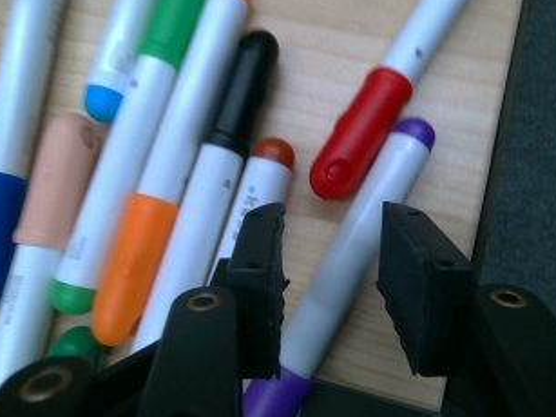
If I'm looking through this camera, how far away is the red-capped marker seen at <363, 138>? 0.127 meters
Can you estimate how far the purple marker seen at <350, 261> is from the red-capped marker seen at <363, 138>? 0.040 meters
Give me the depth of the point at <439, 60>. 0.143 meters
